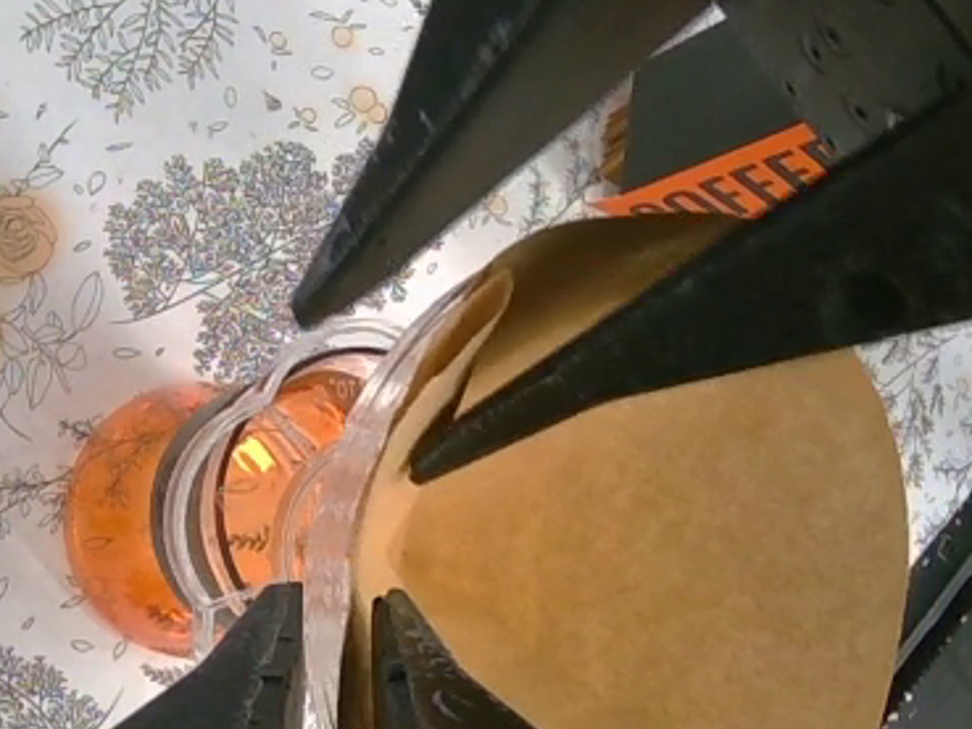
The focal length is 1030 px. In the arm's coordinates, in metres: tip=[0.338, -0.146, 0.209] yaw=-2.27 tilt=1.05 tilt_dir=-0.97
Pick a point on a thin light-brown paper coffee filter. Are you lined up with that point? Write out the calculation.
Thin light-brown paper coffee filter: at (670, 575)
Spot straight below the gripper: (335, 613)
Offset right in the image ≈ 0.066 m
Offset up in the image ≈ 0.007 m
Image right, in the arm's axes = (cos(yaw), sin(yaw)) = (cos(-2.27), sin(-2.27)) = (-0.644, -0.765)
Image up, in the arm's axes = (-sin(yaw), cos(yaw)) = (0.765, -0.644)
Move = offset right · image right + offset up · image up = 0.066 · (-0.644, -0.765) + 0.007 · (0.765, -0.644) = (-0.037, -0.055) m
New position = tip + move = (0.338, -0.146) + (-0.037, -0.055) = (0.301, -0.201) m
Distance to move = √((-0.037)² + (-0.055)²) = 0.066 m
Lined up (within 0.02 m)? 0.066 ≥ 0.02, so no
